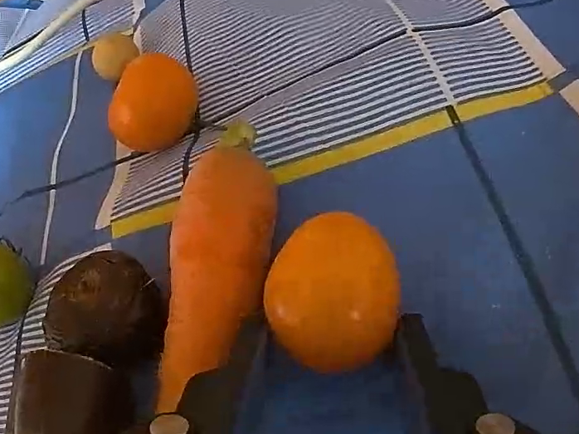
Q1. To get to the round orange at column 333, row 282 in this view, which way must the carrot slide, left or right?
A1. right

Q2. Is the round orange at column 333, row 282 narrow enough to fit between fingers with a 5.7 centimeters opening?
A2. yes

